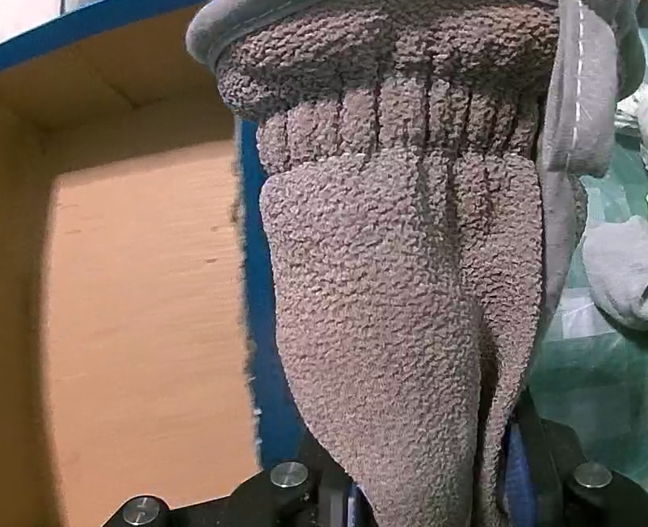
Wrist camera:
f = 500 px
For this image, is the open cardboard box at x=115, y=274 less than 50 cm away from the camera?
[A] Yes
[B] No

[A] Yes

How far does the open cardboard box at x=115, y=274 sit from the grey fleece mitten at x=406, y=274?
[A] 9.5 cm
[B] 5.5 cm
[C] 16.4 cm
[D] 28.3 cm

[D] 28.3 cm

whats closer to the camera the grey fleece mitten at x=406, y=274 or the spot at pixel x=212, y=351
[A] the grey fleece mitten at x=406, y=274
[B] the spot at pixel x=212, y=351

[A] the grey fleece mitten at x=406, y=274

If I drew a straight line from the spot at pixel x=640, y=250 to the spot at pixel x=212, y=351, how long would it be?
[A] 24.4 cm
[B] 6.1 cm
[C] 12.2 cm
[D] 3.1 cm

[A] 24.4 cm

